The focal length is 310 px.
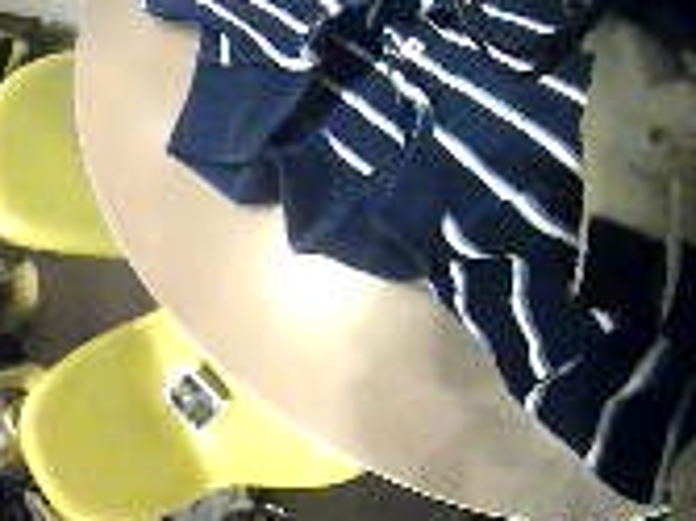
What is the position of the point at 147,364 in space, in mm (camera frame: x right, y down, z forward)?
(-484, 241, 628)

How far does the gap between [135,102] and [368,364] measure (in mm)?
310

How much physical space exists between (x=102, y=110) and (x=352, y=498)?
53.95 inches

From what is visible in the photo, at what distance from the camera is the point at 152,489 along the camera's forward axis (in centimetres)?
47.7

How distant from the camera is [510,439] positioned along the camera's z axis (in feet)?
0.563

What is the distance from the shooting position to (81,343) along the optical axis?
4.899 feet

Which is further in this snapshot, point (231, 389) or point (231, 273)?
point (231, 389)

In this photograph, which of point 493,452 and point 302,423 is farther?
point 302,423

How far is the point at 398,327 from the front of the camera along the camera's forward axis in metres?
0.192

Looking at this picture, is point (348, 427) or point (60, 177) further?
point (60, 177)

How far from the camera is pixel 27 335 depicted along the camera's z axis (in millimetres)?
1795

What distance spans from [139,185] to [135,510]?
68.5 centimetres

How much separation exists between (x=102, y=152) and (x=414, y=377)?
14.08 inches

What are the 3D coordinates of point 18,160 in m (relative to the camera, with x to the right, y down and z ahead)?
(-0.476, -0.208, 0.317)

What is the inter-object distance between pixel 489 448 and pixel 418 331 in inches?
3.46

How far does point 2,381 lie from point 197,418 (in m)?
1.305

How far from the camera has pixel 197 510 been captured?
32.15 inches

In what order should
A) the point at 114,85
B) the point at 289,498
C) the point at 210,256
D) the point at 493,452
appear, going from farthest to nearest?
1. the point at 289,498
2. the point at 114,85
3. the point at 210,256
4. the point at 493,452

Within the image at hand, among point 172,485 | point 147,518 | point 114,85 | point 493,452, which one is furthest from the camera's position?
point 172,485

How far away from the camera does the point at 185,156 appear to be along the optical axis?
0.607ft

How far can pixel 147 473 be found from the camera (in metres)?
0.498

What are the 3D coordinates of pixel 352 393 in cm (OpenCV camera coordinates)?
(0.6, 8.7, 19.9)

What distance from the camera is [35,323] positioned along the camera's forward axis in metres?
1.718
